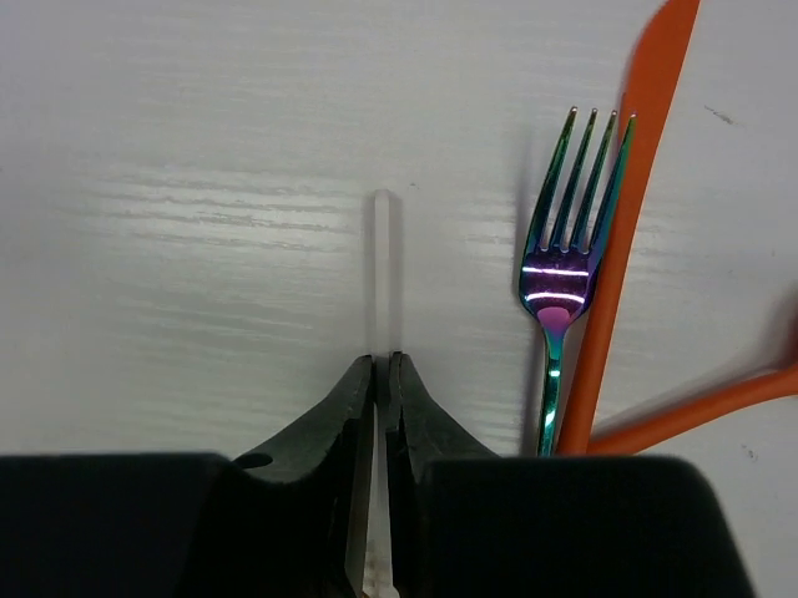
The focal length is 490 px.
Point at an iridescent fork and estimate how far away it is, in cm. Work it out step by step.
Position in the image: (557, 268)
Edges: (521, 269), (594, 287)
Apparent size = √((594 - 521)² + (287 - 269)²) = 75 px
Physical size ≈ 2.2 cm
Depth = focal length · physical size / apparent size = 490 · 2.2 / 75 = 14.4 cm
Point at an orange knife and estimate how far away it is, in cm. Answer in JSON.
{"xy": [661, 50], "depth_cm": 14.0}
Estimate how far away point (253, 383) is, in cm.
15.1
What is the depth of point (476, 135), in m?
0.14
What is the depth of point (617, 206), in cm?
14.4
